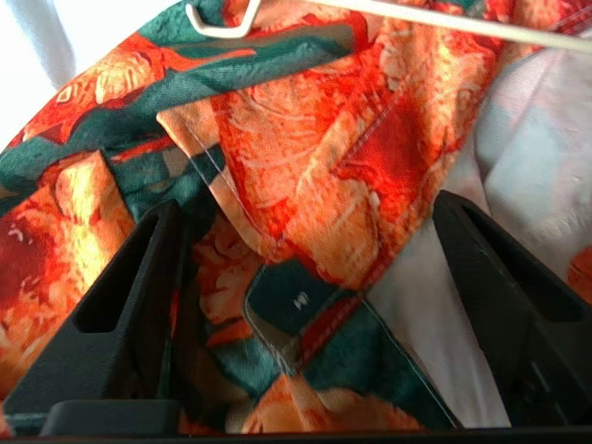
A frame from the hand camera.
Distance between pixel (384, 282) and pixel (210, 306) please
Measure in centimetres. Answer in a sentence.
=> distance from pixel (384, 282) to pixel (210, 306) is roughly 5.8 cm
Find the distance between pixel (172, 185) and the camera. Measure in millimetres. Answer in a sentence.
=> The depth of pixel (172, 185) is 133 mm.
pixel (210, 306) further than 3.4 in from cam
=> yes
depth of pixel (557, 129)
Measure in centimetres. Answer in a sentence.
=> The estimated depth of pixel (557, 129) from the camera is 13.9 cm.
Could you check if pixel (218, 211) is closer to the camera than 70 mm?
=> no
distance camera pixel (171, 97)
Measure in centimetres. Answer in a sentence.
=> The depth of pixel (171, 97) is 13.3 cm.
